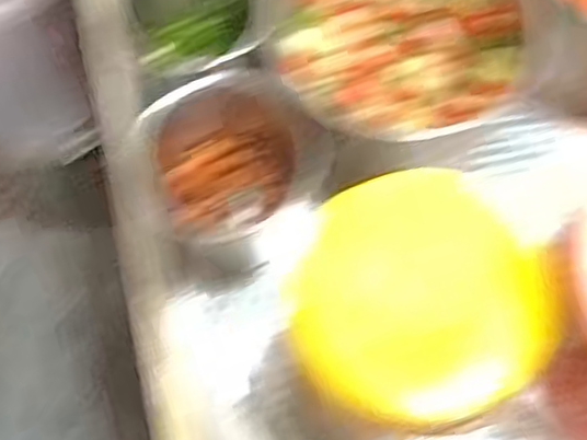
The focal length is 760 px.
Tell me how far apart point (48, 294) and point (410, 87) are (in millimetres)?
946

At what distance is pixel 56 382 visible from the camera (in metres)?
1.319

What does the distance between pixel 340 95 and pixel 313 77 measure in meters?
0.025

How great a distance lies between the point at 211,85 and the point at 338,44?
127 mm

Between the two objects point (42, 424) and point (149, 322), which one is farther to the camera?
point (42, 424)

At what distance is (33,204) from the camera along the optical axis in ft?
4.385

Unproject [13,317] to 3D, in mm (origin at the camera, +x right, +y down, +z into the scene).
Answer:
(-493, 173, 1329)

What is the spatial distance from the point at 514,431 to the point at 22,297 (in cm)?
103.3

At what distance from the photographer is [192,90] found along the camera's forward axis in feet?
1.644

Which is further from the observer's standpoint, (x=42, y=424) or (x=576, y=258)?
(x=42, y=424)

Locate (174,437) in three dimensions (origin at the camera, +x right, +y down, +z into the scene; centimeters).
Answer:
(-7.0, 12.8, 44.4)

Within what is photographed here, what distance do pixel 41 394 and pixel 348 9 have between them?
0.993 m

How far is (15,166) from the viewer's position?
1.324 metres

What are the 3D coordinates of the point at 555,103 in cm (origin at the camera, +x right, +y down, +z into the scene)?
(19.5, -8.6, 57.3)

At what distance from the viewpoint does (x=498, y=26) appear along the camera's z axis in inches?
22.46

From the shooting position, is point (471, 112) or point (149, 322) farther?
point (471, 112)

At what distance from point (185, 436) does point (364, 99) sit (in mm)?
277

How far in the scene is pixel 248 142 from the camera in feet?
1.732

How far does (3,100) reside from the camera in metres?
1.294

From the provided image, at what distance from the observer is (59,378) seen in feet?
4.329

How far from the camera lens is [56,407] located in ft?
4.303

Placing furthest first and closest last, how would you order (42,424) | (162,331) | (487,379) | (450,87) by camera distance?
(42,424), (450,87), (487,379), (162,331)

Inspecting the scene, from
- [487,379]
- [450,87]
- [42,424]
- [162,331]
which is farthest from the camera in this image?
[42,424]
